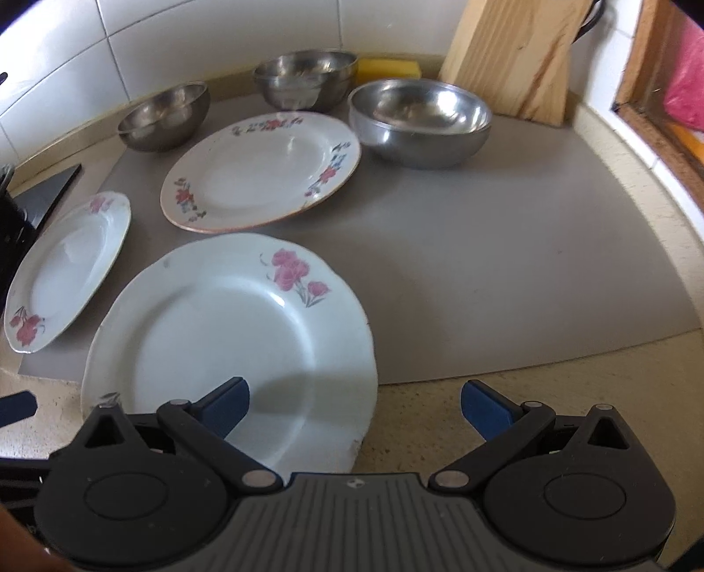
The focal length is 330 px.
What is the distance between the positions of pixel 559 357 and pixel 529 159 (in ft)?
0.677

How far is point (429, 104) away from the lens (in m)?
0.245

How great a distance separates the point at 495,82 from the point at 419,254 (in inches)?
10.26

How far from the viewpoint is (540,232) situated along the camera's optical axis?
211 mm

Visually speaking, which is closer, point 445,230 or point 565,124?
point 445,230

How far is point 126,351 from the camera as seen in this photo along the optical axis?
16.0 cm

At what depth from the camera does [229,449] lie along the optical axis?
65 millimetres

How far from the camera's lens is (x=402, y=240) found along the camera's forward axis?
0.682ft

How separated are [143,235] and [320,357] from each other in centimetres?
19.3

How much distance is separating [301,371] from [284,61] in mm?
349

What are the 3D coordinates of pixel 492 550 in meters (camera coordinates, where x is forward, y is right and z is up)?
(0.036, 0.021, -0.038)

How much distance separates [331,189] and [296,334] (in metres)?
0.107

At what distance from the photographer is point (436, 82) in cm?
23.9

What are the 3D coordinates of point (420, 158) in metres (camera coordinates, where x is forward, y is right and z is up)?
(0.221, 0.049, 0.108)

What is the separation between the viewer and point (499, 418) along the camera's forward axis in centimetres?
9.6

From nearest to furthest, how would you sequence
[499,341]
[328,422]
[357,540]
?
[357,540], [328,422], [499,341]

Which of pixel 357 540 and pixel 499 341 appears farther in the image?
pixel 499 341

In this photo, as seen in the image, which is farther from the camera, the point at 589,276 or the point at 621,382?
the point at 589,276

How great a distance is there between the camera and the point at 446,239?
8.16 inches

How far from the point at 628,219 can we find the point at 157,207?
44.0cm

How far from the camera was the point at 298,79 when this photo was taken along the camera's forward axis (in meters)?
0.254

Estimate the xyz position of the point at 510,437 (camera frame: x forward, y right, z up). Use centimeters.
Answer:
(6.9, 3.8, -3.3)

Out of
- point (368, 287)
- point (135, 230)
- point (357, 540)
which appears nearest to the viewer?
point (357, 540)
